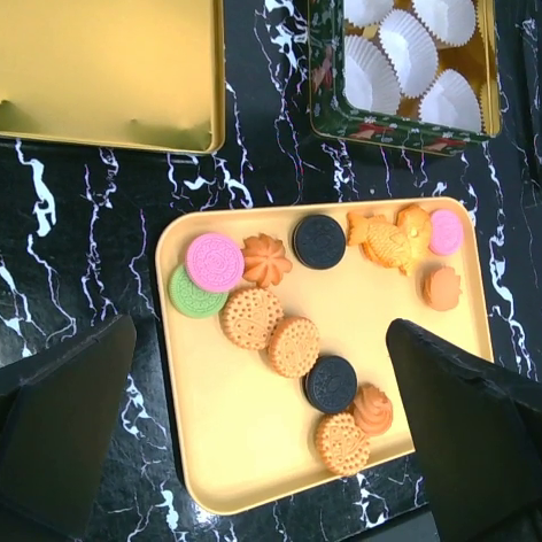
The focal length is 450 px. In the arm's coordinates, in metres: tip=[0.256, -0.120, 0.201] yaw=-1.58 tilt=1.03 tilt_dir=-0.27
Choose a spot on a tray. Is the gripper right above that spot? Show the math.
Tray: pixel (231, 433)
Where the gripper would land: (162, 323)
Error right in the image ≈ 0.056 m
Error up in the image ≈ -0.082 m
Image right, in the arm's axes = (cos(yaw), sin(yaw)) = (cos(-1.58), sin(-1.58)) = (-0.009, -1.000)
Image up, in the arm's axes = (-sin(yaw), cos(yaw)) = (1.000, -0.009)
Move = error right × image right + error up × image up = 0.056 × (-0.009, -1.000) + (-0.082) × (1.000, -0.009) = (-0.083, -0.055) m
Target = tip + move = (0.256, -0.120) + (-0.083, -0.055) = (0.173, -0.175) m
Length of the move = √((-0.083)² + (-0.055)²) = 0.100 m
Lined up (within 0.02 m)? 0.100 ≥ 0.02, so no
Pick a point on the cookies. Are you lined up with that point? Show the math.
Cookies: pixel (292, 345)
Where the gripper would land: (162, 323)
Error right in the image ≈ 0.096 m
Error up in the image ≈ -0.016 m
Image right, in the arm's axes = (cos(yaw), sin(yaw)) = (cos(-1.58), sin(-1.58)) = (-0.009, -1.000)
Image up, in the arm's axes = (-sin(yaw), cos(yaw)) = (1.000, -0.009)
Move = error right × image right + error up × image up = 0.096 × (-0.009, -1.000) + (-0.016) × (1.000, -0.009) = (-0.017, -0.096) m
Target = tip + move = (0.256, -0.120) + (-0.017, -0.096) = (0.239, -0.216) m
Length of the move = √((-0.017)² + (-0.096)²) = 0.097 m
Lined up (within 0.02 m)? 0.097 ≥ 0.02, so no
